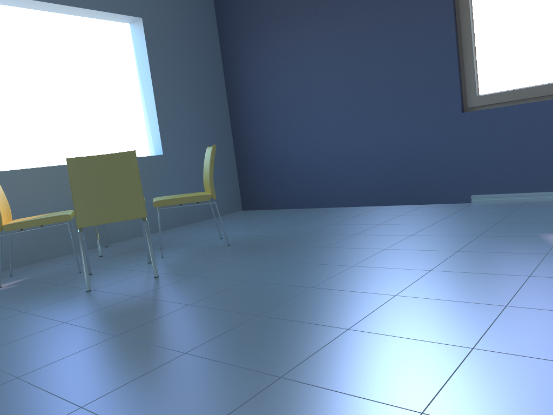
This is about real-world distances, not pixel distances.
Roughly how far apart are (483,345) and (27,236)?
10.9ft

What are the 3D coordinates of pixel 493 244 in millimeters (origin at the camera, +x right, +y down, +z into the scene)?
(1084, 185, 2395)

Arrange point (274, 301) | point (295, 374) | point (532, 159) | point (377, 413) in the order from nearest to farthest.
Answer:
point (377, 413) → point (295, 374) → point (274, 301) → point (532, 159)

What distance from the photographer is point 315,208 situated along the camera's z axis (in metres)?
4.76

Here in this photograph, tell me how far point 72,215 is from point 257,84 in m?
2.52

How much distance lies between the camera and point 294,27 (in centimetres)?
456

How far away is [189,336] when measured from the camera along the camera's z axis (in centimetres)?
166

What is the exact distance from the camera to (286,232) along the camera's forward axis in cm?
356

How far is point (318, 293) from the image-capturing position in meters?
1.97

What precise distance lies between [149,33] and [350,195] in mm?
2414

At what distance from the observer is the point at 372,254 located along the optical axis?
2518mm

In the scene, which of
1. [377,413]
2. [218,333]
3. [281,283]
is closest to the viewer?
[377,413]

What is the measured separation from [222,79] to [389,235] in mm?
3033

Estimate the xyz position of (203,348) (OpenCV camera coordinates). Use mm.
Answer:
(-233, 452, 1537)

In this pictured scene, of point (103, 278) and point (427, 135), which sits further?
point (427, 135)

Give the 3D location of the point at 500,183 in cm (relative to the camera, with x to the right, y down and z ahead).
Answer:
(170, -18, 364)

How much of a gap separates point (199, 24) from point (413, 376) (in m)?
4.58

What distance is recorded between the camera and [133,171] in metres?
2.56

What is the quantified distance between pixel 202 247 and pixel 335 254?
114 cm

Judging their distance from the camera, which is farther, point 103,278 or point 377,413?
point 103,278

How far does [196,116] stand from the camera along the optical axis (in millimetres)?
4905

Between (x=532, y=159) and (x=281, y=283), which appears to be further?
(x=532, y=159)

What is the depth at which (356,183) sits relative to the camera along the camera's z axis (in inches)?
174
